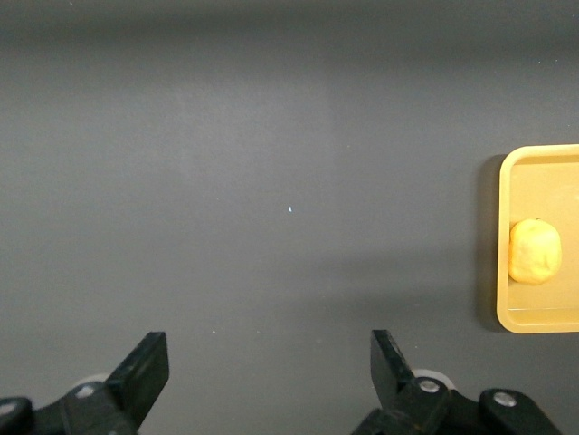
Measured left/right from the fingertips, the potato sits 13.1 inches right.
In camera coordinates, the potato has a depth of 18.2 inches.
